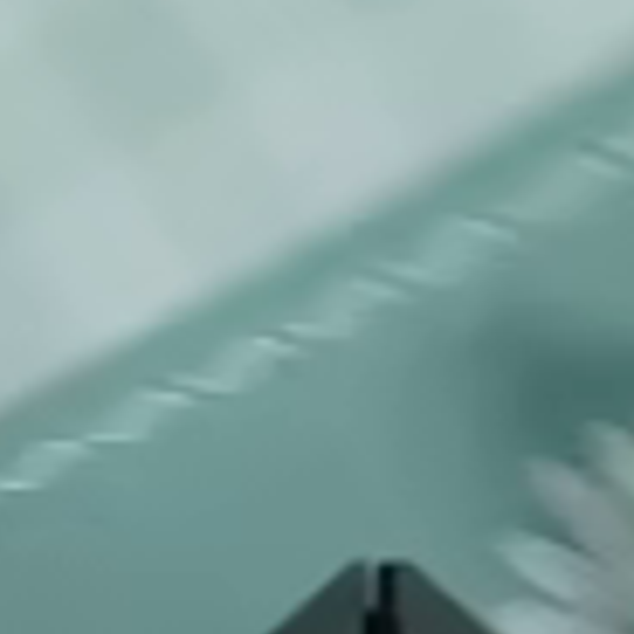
From the viewpoint of this photo, the surface at (155, 403) is 46 centimetres away.
In this image, the depth of the surface at (451, 272) is roughly 44 centimetres.
The camera sees the surface at (168, 485) at a depth of 46 centimetres.
The z-distance from the camera to the surface at (354, 210) is 44 centimetres.
The surface at (458, 58) has a depth from the camera of 43 centimetres.
From the viewpoint of this photo, the surface at (161, 113) is 45 centimetres away.
